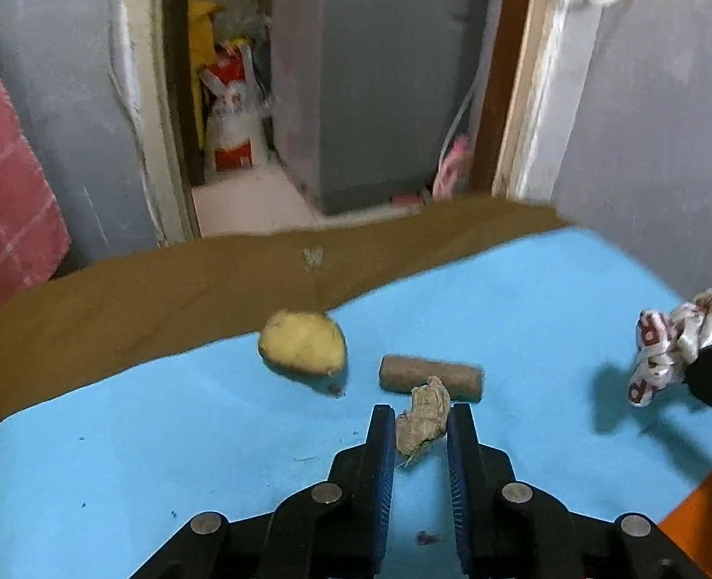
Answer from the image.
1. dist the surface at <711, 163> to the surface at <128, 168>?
Going straight from the surface at <711, 163> to the surface at <128, 168> covers 0.949 m.
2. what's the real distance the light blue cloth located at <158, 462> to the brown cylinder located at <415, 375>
Measured in 3D, the distance from the light blue cloth located at <158, 462> to the brown cylinder located at <415, 375> is 0.100 m.
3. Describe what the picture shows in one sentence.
A black two-fingered gripper holds a small, rough beige piece over a blue surface with a yellowish lump and a brown cylinder on it, with a doorway in the background.
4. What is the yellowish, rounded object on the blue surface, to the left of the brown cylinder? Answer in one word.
Potato
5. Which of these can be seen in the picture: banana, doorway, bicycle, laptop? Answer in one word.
Doorway
